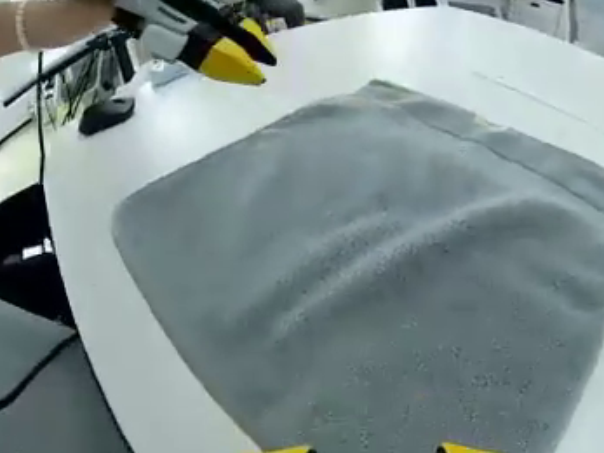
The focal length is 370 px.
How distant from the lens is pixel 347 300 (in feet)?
0.669

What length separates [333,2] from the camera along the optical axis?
3.679 m

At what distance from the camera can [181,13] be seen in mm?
244

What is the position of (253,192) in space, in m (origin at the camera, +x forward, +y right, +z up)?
(0.291, -0.039, 0.027)

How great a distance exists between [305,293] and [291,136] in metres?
0.190

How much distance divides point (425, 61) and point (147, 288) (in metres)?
0.507

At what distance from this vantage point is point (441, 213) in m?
0.247

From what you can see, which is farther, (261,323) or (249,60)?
(249,60)

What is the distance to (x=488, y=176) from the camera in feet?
0.903

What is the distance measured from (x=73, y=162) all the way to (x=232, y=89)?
9.26 inches

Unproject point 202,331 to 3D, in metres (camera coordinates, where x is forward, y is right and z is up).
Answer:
(0.204, -0.059, -0.059)

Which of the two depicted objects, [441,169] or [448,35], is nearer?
[441,169]

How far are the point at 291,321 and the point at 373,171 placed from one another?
14.9 centimetres

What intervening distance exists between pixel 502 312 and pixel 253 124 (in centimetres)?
31.1

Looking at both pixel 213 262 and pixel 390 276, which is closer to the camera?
pixel 390 276

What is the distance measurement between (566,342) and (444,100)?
32.6 centimetres

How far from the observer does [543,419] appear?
13.4cm

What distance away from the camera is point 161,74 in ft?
1.860

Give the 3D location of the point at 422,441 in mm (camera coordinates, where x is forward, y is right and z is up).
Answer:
(140, 53, -97)

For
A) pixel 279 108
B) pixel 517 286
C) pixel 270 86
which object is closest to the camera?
pixel 517 286

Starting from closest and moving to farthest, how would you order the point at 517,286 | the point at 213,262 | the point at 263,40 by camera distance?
the point at 517,286 → the point at 213,262 → the point at 263,40

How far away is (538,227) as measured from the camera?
228 mm

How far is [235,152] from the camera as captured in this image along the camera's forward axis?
34.5 cm
